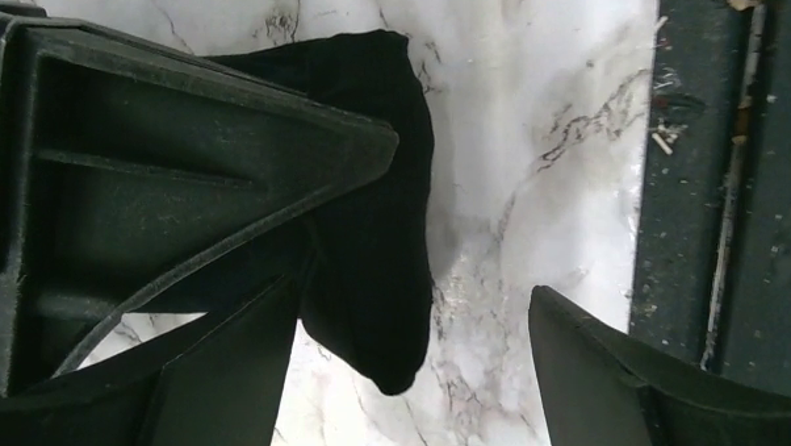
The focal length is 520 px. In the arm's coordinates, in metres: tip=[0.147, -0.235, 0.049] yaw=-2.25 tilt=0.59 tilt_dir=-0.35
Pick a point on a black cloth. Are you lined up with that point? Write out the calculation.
Black cloth: at (355, 253)
Spot straight below the gripper: (401, 298)
Gap right in the image ≈ -0.012 m
Gap up in the image ≈ 0.015 m
Image right, in the arm's axes = (cos(yaw), sin(yaw)) = (cos(-2.25), sin(-2.25)) = (-0.628, -0.778)
Image up, in the arm's axes = (-sin(yaw), cos(yaw)) = (0.778, -0.628)
Move = gap right * image right + gap up * image up = -0.012 * (-0.628, -0.778) + 0.015 * (0.778, -0.628) = (0.019, 0.000) m
New position = tip + move = (0.147, -0.235) + (0.019, 0.000) = (0.166, -0.235) m
Length of the move = sqrt(0.019^2 + 0.000^2) = 0.019 m
Lined up (within 0.02 m)? 0.019 < 0.02, so yes
